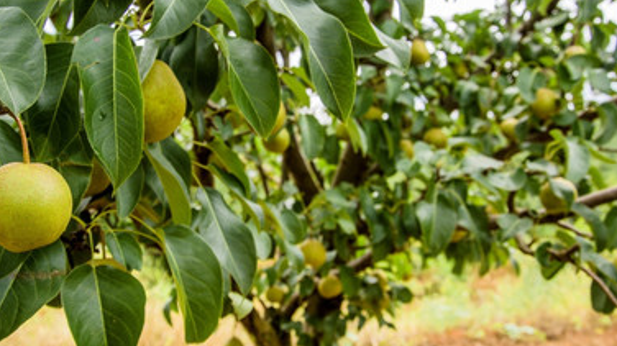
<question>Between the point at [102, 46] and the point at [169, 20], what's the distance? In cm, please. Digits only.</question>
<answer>4.5</answer>
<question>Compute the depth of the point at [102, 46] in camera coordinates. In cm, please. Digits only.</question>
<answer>41.5</answer>
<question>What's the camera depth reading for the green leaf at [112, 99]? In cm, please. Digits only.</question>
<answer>40.5</answer>
